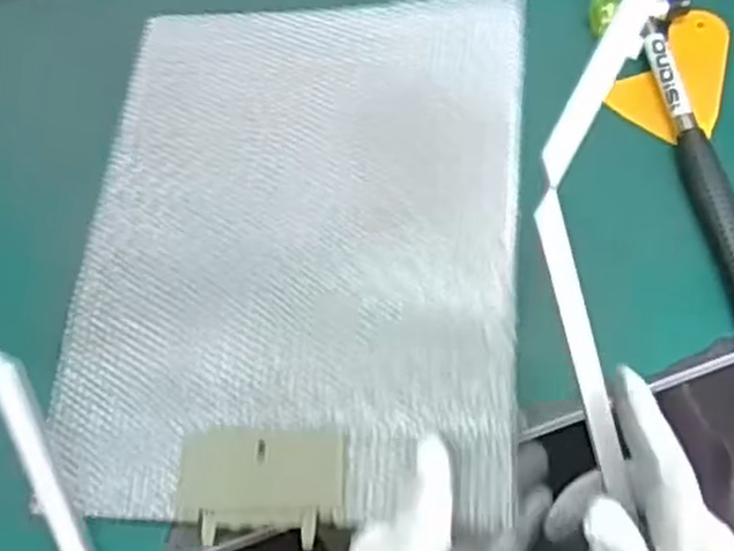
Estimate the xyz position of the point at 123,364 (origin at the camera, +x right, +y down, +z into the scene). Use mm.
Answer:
(-135, 49, 486)

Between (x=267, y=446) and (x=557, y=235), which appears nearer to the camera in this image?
(x=557, y=235)

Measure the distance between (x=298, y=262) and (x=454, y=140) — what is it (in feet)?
0.38

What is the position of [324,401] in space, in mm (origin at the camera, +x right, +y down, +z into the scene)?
(-22, 66, 457)

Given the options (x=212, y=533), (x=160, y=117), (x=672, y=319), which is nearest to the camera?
(x=212, y=533)

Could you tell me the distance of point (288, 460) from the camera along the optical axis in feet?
1.44

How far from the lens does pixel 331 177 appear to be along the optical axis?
522 millimetres

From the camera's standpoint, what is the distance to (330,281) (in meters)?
0.49

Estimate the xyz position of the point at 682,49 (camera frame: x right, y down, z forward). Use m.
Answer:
(0.201, -0.145, 0.549)

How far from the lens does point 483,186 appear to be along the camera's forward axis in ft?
1.58

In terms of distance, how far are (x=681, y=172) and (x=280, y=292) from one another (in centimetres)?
24.6

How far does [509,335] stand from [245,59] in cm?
26.6

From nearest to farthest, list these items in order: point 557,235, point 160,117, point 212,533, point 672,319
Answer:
point 557,235
point 212,533
point 672,319
point 160,117

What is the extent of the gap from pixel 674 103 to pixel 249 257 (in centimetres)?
27.0

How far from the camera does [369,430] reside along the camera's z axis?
0.44 m

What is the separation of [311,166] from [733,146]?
265 millimetres

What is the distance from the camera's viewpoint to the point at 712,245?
0.49 metres

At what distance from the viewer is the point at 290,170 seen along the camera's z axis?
53.0cm

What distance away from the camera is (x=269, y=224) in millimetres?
516

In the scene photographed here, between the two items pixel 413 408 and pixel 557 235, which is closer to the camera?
pixel 557 235

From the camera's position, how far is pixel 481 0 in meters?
0.55

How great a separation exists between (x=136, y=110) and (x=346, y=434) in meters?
0.26
